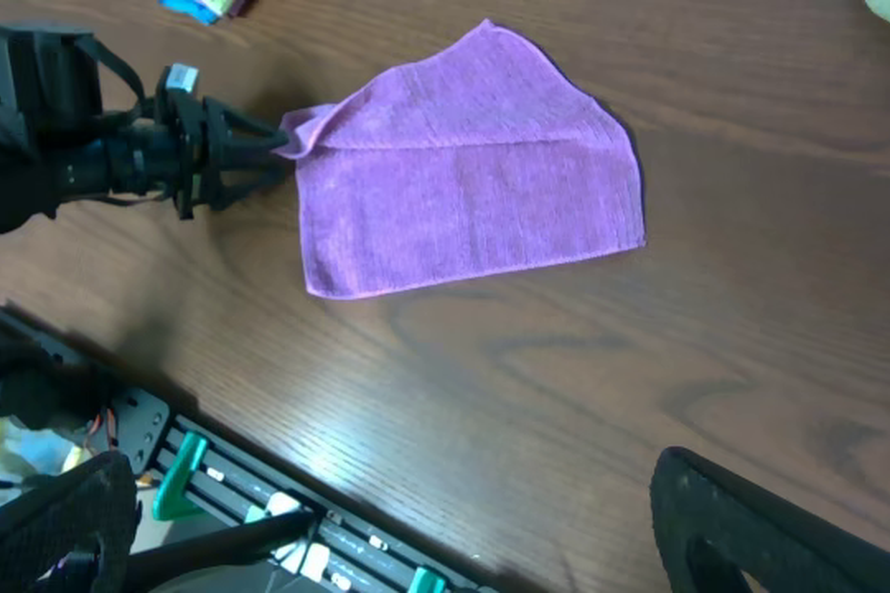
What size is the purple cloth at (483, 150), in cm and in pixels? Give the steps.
Actual span ≈ 29.5 cm
Endpoints: (301, 187), (618, 124)
Apparent span = sqrt((618 - 301)^2 + (187 - 124)^2) = 323 px
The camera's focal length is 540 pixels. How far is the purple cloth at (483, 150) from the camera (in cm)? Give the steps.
Depth = focal length * actual span / apparent span = 540 * 29.5 / 323 = 49.3 cm
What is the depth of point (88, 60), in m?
0.38
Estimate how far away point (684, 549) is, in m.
0.09
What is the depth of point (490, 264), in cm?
45.6
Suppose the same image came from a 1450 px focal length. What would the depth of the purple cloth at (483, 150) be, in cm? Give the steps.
Depth = focal length * actual span / apparent span = 1450 * 29.5 / 323 = 132.4 cm
